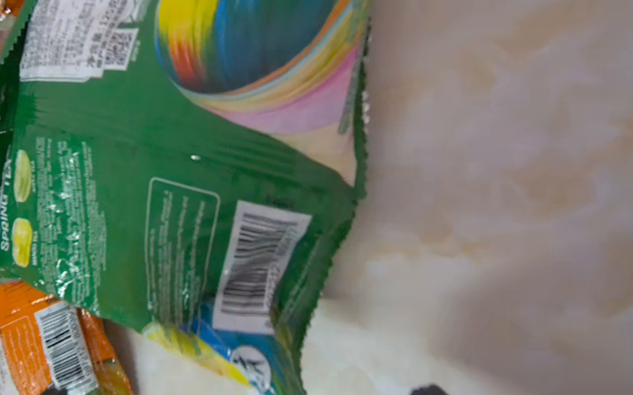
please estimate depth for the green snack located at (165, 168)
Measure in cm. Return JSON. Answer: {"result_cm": 10}
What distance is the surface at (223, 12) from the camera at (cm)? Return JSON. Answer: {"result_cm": 10}
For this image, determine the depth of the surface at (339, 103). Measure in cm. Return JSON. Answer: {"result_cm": 10}
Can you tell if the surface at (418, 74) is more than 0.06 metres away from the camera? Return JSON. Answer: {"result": true}
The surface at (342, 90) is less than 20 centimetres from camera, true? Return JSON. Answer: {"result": true}
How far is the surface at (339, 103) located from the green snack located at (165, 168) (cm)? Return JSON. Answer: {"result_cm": 5}
